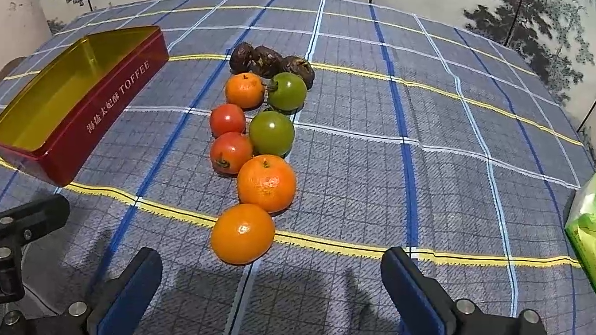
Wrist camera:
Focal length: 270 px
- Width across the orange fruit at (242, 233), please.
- ~39 millimetres.
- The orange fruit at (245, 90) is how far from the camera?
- ~243 millimetres.
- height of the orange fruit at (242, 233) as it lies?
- ~30 millimetres.
